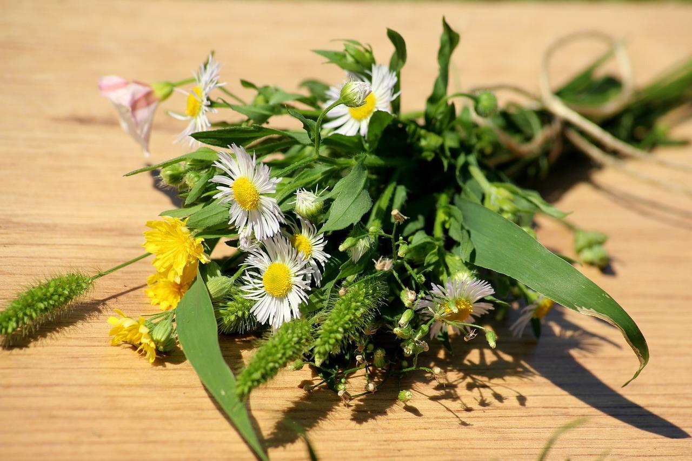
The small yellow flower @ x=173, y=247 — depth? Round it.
That's 18 cm.
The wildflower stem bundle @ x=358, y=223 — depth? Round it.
That's 18 cm.
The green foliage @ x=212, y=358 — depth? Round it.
That's 17 cm.
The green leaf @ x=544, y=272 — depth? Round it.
That's 18 cm.
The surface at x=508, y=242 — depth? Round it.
That's 19 cm.
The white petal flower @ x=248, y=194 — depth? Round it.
That's 17 cm.
